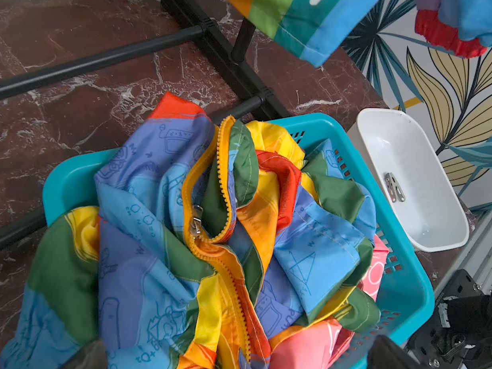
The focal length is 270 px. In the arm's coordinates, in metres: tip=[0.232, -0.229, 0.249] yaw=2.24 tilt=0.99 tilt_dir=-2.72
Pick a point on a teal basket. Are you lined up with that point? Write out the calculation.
Teal basket: pixel (404, 297)
Going straight down, the gripper lands at: (178, 344)
Error right in the image ≈ 0.267 m
Error up in the image ≈ 0.048 m
Image right, in the arm's axes = (cos(yaw), sin(yaw)) = (cos(2.24), sin(2.24)) = (-0.620, 0.784)
Image up, in the arm's axes = (-sin(yaw), cos(yaw)) = (-0.784, -0.620)
Move = error right × image right + error up × image up = 0.267 × (-0.620, 0.784) + 0.048 × (-0.784, -0.620) = (-0.203, 0.180) m
Goal = tip + move = (0.232, -0.229) + (-0.203, 0.180) = (0.029, -0.049) m
Length of the move = √((-0.203)² + 0.180²) = 0.271 m
Lined up (within 0.02 m)? 0.271 ≥ 0.02, so no
